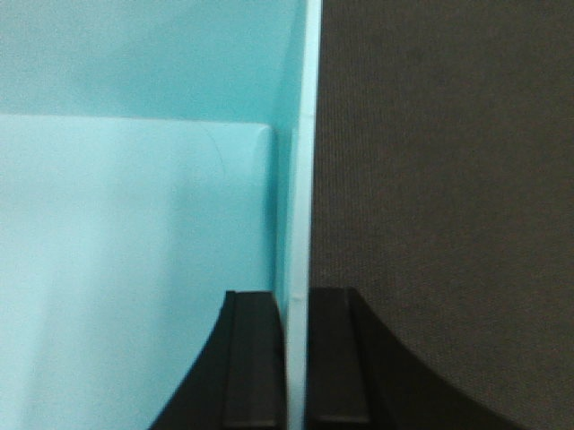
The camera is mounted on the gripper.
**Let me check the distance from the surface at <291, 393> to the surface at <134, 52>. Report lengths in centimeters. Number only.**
17.1

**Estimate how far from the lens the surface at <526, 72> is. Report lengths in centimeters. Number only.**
34.2

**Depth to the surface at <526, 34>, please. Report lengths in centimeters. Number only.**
35.7

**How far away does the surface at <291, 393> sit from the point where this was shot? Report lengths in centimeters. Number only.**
8.5

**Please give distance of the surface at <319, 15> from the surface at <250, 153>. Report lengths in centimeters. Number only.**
11.0

